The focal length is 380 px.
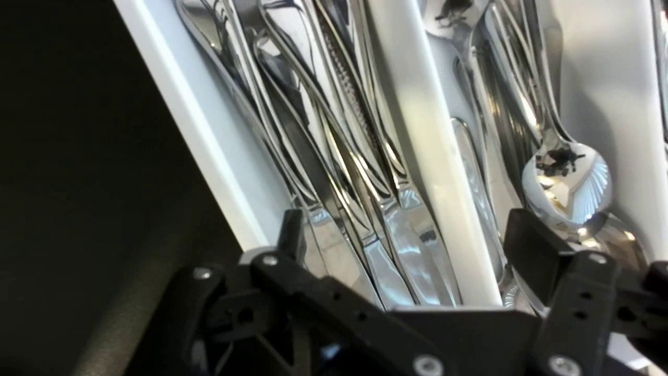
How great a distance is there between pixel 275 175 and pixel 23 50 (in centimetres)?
12.4

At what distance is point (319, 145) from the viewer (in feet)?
0.604

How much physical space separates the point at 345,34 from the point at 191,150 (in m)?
0.082

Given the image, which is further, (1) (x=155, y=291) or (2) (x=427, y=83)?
(1) (x=155, y=291)

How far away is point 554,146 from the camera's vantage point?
7.67 inches

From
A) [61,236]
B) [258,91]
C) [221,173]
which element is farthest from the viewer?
[61,236]

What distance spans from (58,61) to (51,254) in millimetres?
98

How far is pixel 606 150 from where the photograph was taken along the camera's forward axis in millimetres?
197

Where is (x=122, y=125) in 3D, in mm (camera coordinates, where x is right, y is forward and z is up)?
(-103, 184, 31)

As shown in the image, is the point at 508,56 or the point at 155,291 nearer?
the point at 508,56

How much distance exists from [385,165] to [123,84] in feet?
0.424

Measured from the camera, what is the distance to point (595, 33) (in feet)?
0.588

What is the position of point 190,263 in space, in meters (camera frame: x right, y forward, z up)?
(-0.080, 0.209, -0.040)

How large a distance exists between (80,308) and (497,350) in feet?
0.716

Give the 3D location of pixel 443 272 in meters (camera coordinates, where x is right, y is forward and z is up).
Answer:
(0.058, 0.208, -0.045)

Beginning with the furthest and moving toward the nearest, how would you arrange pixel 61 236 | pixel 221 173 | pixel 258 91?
pixel 61 236 → pixel 258 91 → pixel 221 173

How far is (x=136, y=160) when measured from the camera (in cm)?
19.0

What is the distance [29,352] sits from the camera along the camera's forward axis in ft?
0.704

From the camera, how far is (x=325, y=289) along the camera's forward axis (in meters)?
0.094

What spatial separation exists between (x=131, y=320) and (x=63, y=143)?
0.335 feet

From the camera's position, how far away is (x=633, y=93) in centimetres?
17.4

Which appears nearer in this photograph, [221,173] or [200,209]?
[221,173]

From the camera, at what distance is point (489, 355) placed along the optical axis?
0.269ft
